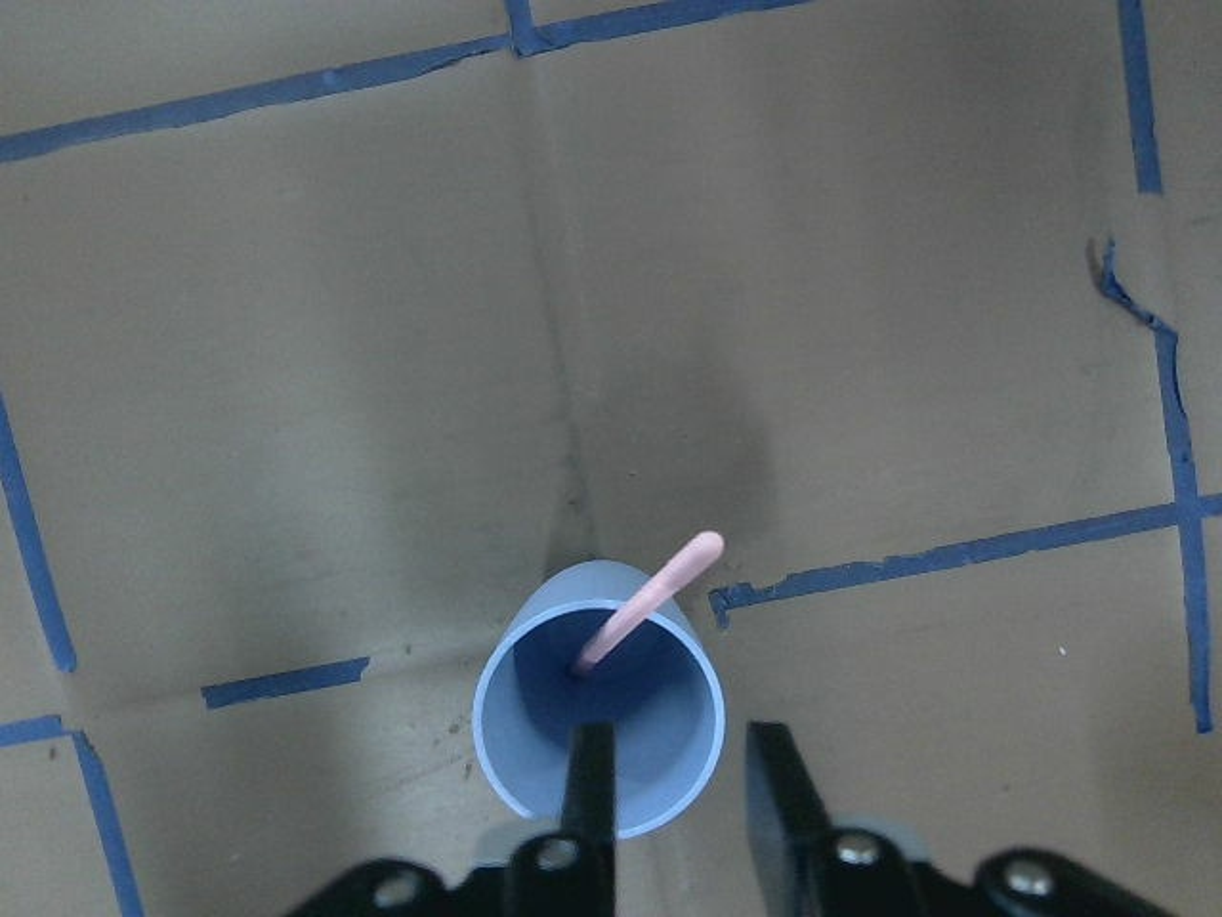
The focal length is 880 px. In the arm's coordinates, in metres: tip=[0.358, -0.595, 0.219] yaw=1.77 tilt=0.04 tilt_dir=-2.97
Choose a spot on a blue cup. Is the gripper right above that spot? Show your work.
Blue cup: pixel (655, 686)
Spot straight below the gripper: (655, 624)
Gap right in the image ≈ 0.004 m
Gap up in the image ≈ -0.048 m
Image right, in the arm's axes = (cos(yaw), sin(yaw)) = (cos(1.77), sin(1.77)) = (-0.198, 0.980)
Image up, in the arm's axes = (-sin(yaw), cos(yaw)) = (-0.980, -0.198)
Move = gap right × image right + gap up × image up = 0.004 × (-0.198, 0.980) + (-0.048) × (-0.980, -0.198) = (0.046, 0.013) m
Target = tip + move = (0.358, -0.595) + (0.046, 0.013) = (0.404, -0.582) m
Length of the move = √(0.046² + 0.013²) = 0.048 m
Lined up (within 0.02 m)? 0.048 ≥ 0.02, so no
